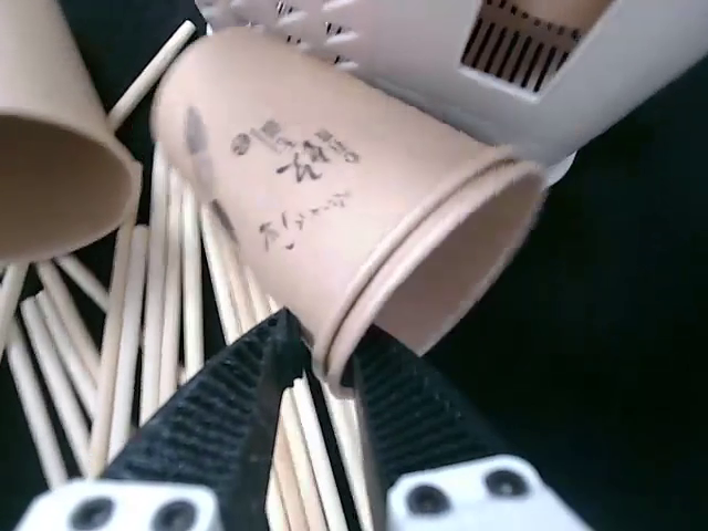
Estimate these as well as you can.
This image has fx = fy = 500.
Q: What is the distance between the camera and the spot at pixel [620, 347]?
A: It's about 0.176 m away.
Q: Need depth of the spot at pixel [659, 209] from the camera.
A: Roughly 0.182 m.
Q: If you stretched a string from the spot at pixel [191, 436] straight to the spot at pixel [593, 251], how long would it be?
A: Roughly 0.151 m in a straight line.
